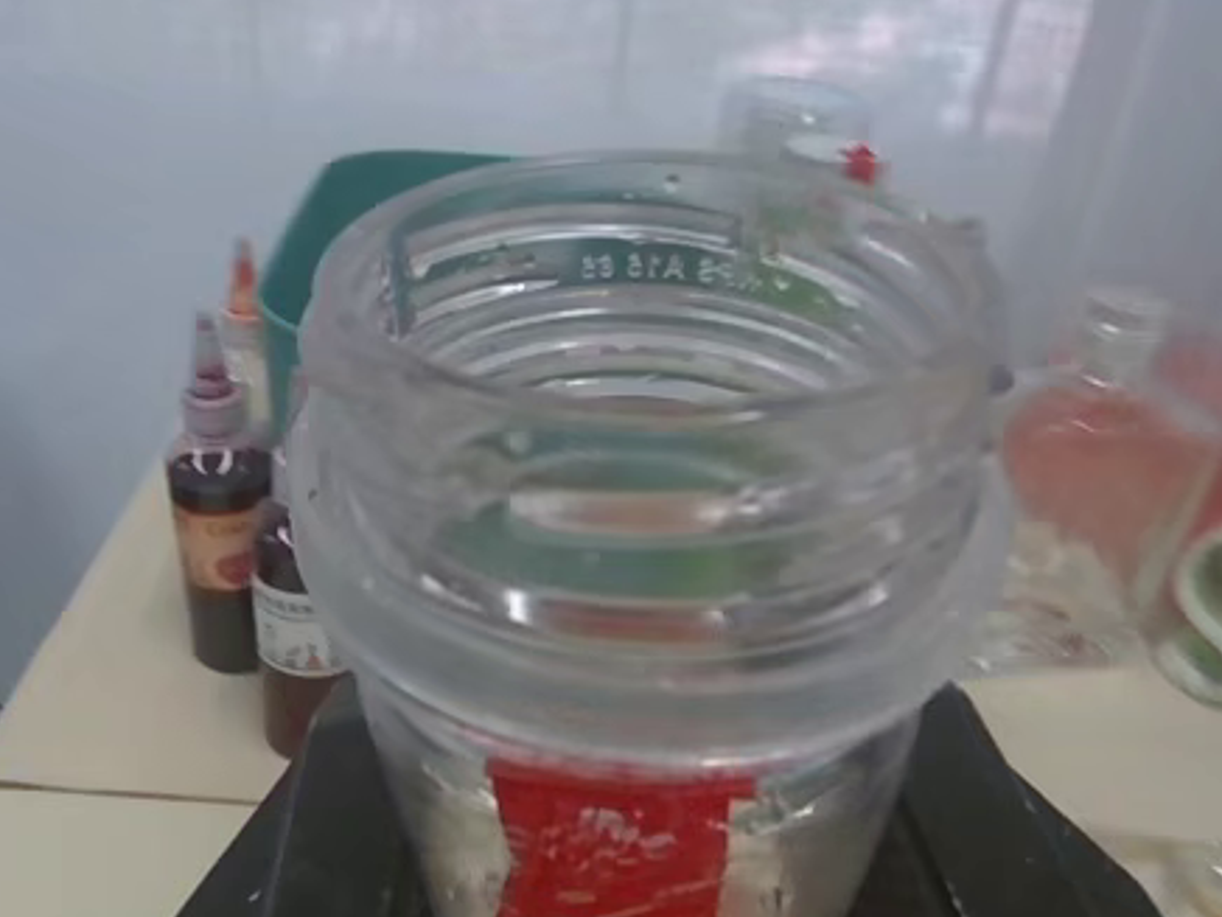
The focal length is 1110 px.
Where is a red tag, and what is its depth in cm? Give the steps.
Location: (618, 862)
Endpoints: (510, 862), (720, 876)
Size in pixels = sqrt((720 - 510)^2 + (876 - 862)^2) = 210 px
Actual size ≈ 1.1 cm
Depth = focal length * actual size / size in pixels = 1110 * 1.1 / 210 = 5.8 cm
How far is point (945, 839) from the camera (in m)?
0.063
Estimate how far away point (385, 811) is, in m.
0.067
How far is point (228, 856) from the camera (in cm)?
6.8
